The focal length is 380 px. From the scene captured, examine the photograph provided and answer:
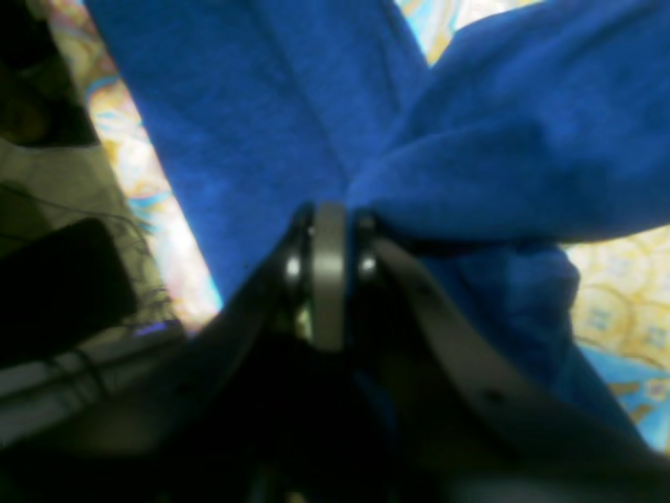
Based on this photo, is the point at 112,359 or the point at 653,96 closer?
the point at 653,96

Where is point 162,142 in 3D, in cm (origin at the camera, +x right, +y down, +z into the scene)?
(-9.6, -6.0, 21.3)

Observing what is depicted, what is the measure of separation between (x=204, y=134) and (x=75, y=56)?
0.097 metres

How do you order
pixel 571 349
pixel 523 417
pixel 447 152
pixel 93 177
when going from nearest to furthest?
pixel 523 417
pixel 447 152
pixel 571 349
pixel 93 177

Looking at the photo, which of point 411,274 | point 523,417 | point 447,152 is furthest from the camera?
point 447,152

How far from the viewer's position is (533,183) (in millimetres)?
155

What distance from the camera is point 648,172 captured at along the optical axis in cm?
16.4

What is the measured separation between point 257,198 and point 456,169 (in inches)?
3.88

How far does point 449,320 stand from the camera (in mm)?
73

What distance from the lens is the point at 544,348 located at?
161mm

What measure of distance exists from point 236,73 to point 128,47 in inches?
2.88

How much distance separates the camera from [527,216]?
0.156 m

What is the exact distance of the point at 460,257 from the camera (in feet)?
0.556

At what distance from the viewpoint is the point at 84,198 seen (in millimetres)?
875

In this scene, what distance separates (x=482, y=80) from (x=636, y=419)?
0.183m

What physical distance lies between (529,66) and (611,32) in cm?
3.9

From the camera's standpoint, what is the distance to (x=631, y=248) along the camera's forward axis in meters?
0.191

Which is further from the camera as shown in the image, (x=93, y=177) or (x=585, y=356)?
(x=93, y=177)

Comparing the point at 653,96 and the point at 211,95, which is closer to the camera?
the point at 653,96

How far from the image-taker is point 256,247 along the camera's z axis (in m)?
0.202

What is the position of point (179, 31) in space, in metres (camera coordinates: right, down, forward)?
(-0.088, -0.124, 0.216)

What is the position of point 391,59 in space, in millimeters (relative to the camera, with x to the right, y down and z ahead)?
(28, -96, 192)

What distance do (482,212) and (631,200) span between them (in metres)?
0.073
